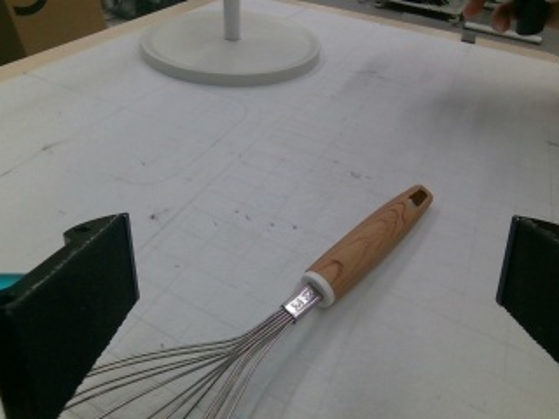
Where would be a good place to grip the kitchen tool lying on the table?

Grip it around the middle of its wood-look handle, keeping clear of the thin wires.

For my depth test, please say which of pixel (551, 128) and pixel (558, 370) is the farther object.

pixel (551, 128)

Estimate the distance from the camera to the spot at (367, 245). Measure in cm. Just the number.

20.9

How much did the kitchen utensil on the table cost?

Can't tell from the photo.

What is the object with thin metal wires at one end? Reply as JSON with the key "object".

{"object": "whisk"}

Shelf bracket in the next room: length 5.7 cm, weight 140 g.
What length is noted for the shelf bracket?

5.7 cm

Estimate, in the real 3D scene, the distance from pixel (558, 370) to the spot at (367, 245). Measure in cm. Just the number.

10.9

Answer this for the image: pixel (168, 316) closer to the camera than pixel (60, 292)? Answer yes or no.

No

